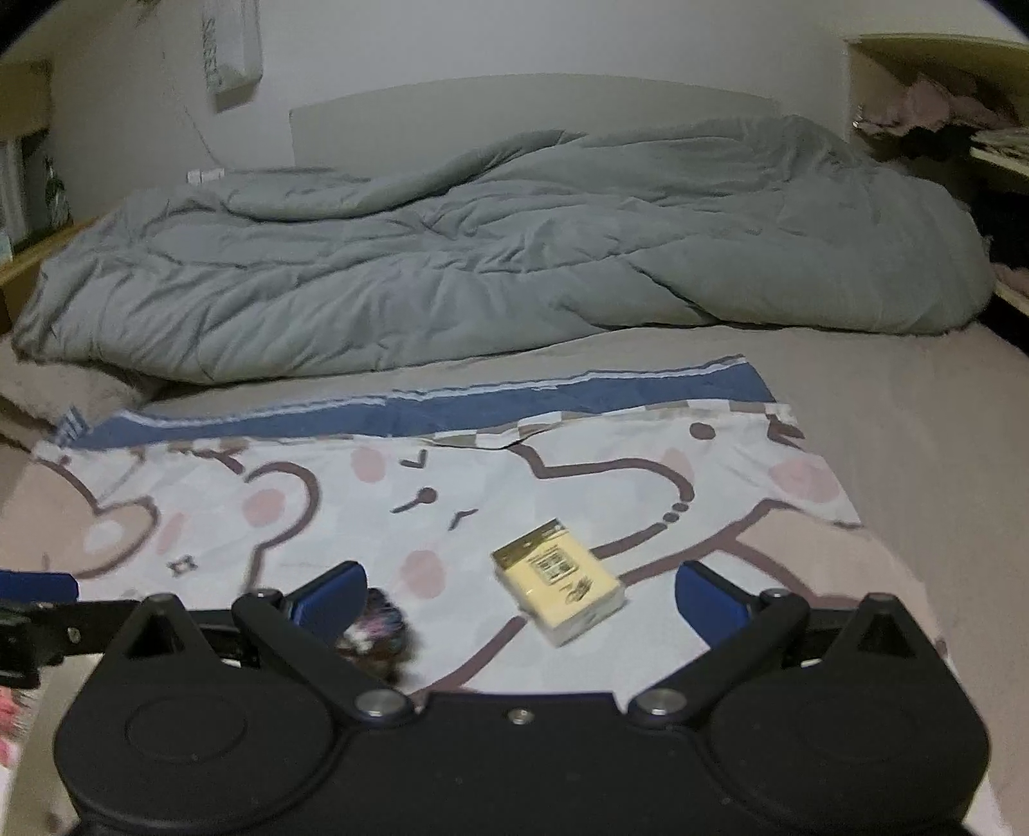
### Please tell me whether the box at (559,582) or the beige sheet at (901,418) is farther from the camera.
the beige sheet

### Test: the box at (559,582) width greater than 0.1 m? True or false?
false

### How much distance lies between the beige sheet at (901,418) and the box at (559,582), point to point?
around 17.2 in

